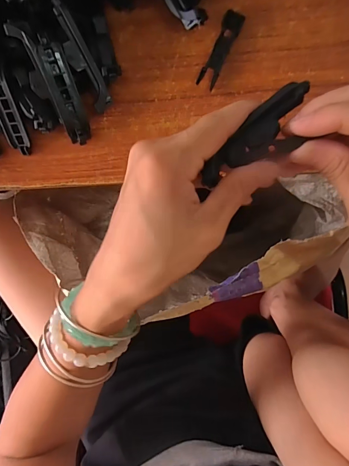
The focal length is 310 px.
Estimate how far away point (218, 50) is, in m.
0.231
